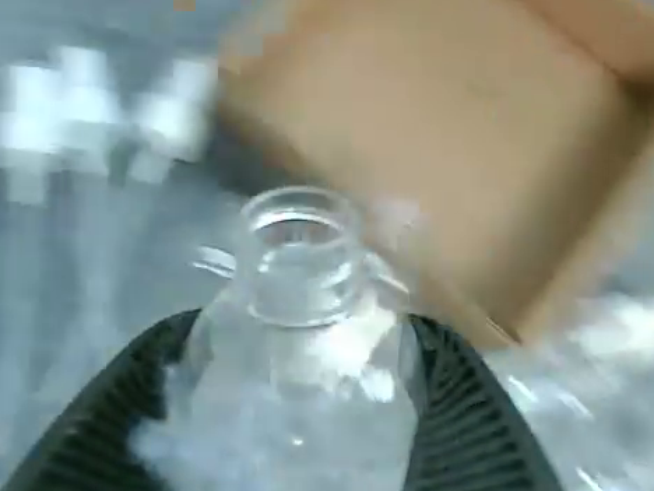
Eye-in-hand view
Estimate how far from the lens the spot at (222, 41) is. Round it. approximately 27 cm
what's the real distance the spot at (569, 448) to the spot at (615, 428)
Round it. approximately 2 cm
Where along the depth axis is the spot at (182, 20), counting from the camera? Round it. approximately 27 cm
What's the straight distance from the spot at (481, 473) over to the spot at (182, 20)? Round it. approximately 24 cm
